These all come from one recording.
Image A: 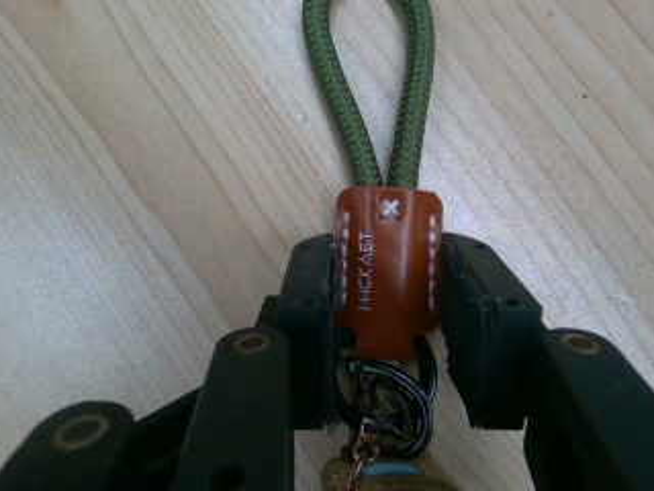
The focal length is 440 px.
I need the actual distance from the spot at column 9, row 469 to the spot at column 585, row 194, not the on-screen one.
About 124 mm apart.
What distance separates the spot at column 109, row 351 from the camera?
The spot at column 109, row 351 sits about 114 mm away.
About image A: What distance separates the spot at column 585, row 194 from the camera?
110 mm or so.
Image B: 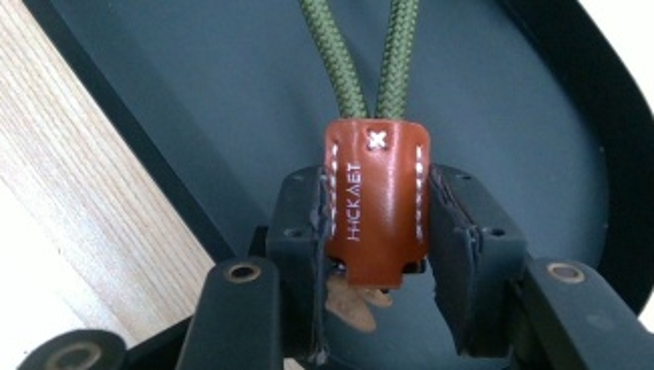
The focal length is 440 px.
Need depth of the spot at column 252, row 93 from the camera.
Roughly 173 mm from the viewpoint.
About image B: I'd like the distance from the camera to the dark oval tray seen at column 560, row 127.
The camera is 175 mm from the dark oval tray seen at column 560, row 127.
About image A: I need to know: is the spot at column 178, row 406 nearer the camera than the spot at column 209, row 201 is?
yes
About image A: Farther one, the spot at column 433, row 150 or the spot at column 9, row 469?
The farther one is the spot at column 433, row 150.
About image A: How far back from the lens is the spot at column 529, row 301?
About 71 mm from the camera.
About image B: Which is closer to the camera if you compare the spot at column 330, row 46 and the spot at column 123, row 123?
It's the spot at column 330, row 46.
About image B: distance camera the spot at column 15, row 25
Roughly 172 mm from the viewpoint.
